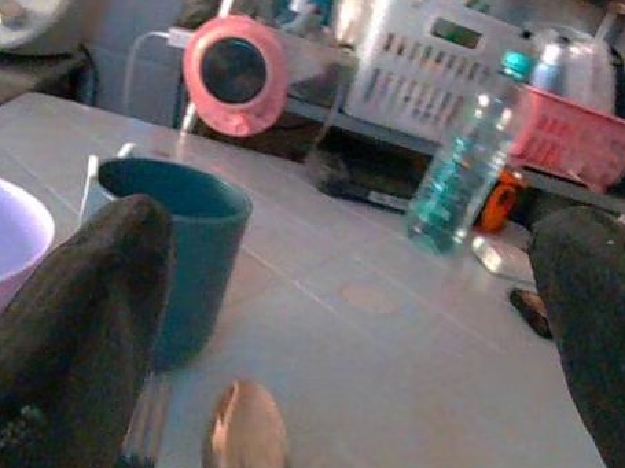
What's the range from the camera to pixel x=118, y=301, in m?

0.075 m

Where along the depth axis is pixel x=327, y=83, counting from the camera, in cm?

74.6 cm

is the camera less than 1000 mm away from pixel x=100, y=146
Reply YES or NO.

YES

